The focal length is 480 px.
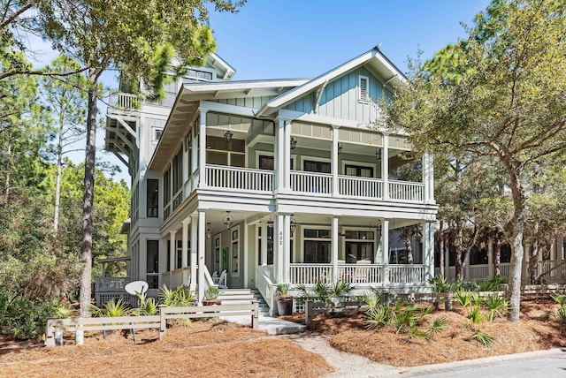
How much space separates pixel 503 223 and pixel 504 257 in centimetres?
870

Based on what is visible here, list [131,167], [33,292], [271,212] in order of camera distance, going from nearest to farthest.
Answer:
1. [33,292]
2. [271,212]
3. [131,167]

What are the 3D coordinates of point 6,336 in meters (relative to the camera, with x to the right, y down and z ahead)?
(-6.92, 3.69, 12.09)

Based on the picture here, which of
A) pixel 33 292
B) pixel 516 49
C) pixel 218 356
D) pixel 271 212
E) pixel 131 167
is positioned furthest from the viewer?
pixel 131 167

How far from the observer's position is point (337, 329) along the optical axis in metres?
11.6

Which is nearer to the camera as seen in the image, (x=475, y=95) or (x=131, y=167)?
(x=475, y=95)

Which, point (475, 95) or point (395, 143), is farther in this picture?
point (395, 143)

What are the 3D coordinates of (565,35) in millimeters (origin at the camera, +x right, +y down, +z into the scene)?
(6539, -3551, 11164)

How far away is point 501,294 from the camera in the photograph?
13.6 metres

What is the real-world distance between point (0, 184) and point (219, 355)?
66.1 feet

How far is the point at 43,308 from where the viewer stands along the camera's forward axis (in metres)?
12.4

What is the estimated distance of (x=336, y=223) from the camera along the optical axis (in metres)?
16.7

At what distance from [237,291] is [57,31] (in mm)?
9948

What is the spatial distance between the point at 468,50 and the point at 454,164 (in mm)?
13761

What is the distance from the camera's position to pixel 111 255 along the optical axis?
153ft

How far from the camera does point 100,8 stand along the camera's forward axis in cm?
854

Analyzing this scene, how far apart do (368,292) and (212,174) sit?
672 cm

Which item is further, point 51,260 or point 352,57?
point 352,57

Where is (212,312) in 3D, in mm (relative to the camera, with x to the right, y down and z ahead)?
(-1814, 3183, 12445)

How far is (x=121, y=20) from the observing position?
28.4 ft

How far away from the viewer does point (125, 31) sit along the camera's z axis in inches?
343

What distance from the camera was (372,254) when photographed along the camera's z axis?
2123cm

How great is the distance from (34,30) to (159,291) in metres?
14.3
